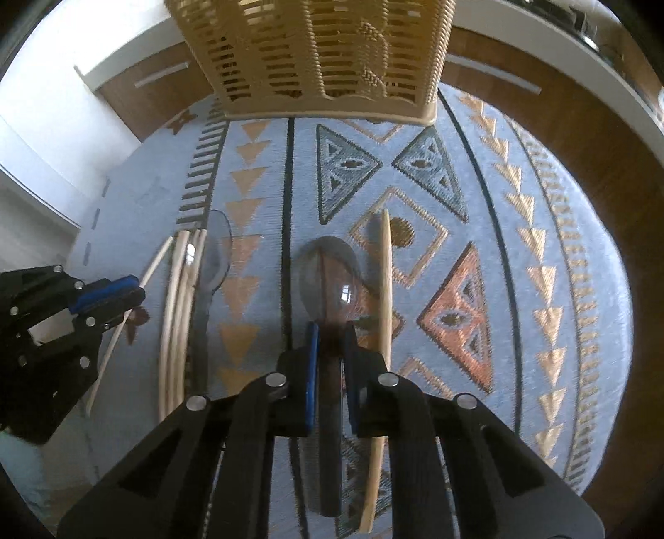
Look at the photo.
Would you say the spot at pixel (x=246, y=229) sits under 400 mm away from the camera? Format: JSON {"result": true}
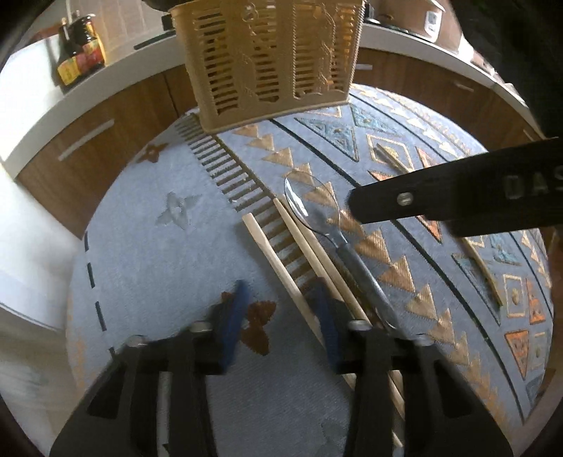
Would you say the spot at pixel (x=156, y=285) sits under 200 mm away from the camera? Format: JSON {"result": true}
